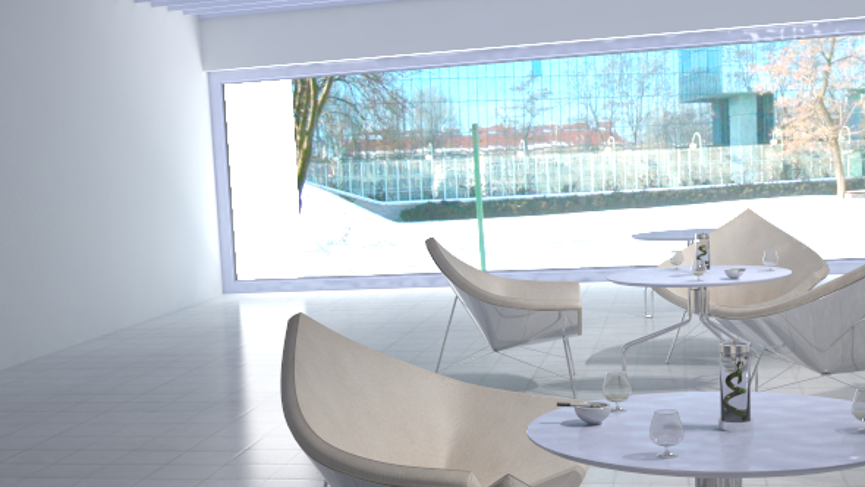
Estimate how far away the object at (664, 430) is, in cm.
261.1
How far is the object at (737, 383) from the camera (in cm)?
281.5
